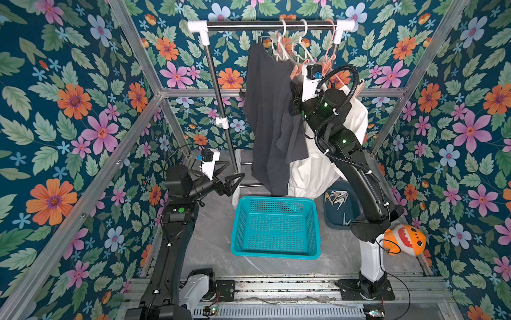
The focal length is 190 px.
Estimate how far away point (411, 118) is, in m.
0.95
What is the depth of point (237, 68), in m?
0.86
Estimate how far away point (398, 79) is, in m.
0.92
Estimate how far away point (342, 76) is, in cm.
90.6
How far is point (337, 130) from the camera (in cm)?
52.1
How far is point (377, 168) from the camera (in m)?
1.21
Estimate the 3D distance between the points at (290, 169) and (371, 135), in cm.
59.9
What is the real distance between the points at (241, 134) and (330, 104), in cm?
78.7
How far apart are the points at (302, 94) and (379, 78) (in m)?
0.61
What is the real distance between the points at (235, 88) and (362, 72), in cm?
59.9
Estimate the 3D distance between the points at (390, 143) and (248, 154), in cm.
83.2
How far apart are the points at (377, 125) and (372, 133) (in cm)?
5.4
